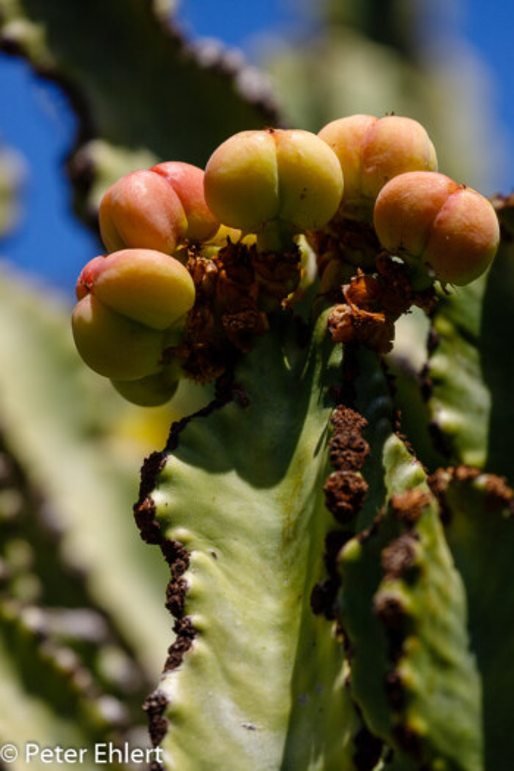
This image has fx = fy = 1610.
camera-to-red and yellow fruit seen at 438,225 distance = 147 millimeters
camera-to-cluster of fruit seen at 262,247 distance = 157 millimeters
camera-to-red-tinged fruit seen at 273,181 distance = 150 millimeters
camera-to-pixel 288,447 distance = 155 millimeters
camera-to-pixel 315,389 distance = 155 millimeters
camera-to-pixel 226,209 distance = 151 millimeters
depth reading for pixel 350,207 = 160 millimeters
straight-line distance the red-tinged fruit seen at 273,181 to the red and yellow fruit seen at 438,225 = 16 millimeters
